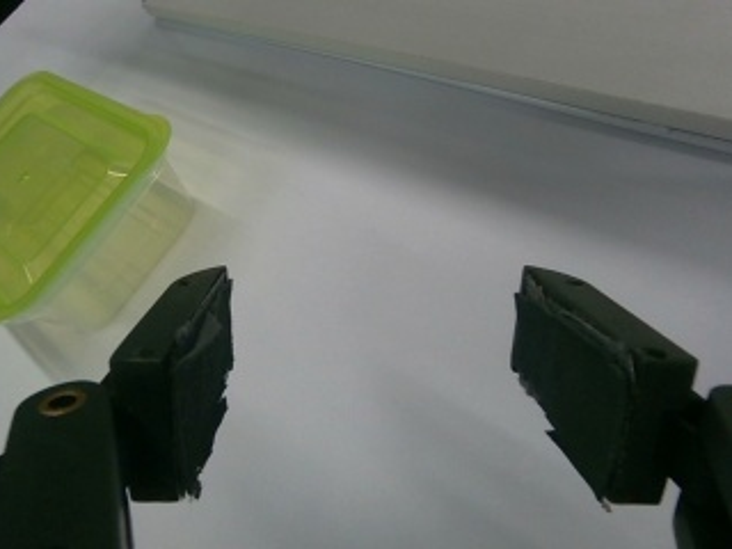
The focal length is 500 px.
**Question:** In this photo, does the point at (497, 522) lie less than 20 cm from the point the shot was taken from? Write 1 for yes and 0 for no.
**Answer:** 1

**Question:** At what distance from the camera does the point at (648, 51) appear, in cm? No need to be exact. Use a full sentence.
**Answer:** Along the camera's viewing axis, the point at (648, 51) is 19 cm out.

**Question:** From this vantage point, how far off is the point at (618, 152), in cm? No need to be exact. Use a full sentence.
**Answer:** The point at (618, 152) is at a depth of 20 cm.

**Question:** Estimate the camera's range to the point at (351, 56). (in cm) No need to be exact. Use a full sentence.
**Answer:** In this image, the depth of the point at (351, 56) is roughly 26 cm.

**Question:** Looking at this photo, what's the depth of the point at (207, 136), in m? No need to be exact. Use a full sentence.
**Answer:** From the lens, the point at (207, 136) is about 0.28 m away.

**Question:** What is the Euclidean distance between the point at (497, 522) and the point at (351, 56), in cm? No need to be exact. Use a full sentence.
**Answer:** A string stretched from the point at (497, 522) to the point at (351, 56) would measure 22 cm.

